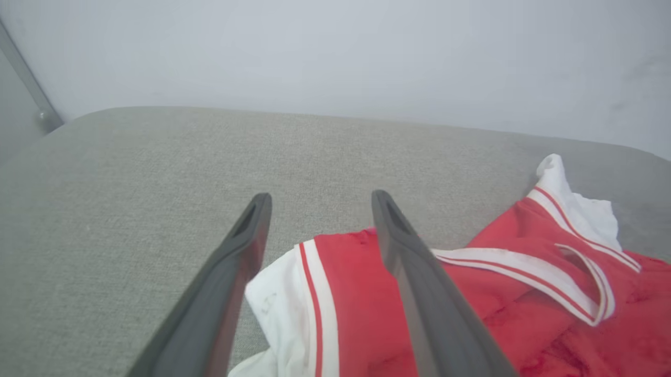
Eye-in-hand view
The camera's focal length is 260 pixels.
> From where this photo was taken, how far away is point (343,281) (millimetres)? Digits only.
183
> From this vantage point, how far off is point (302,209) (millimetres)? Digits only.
252
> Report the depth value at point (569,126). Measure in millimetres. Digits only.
644
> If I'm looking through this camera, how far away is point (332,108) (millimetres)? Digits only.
605
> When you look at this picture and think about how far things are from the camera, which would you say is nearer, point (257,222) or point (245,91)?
point (257,222)
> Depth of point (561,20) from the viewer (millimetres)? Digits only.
487
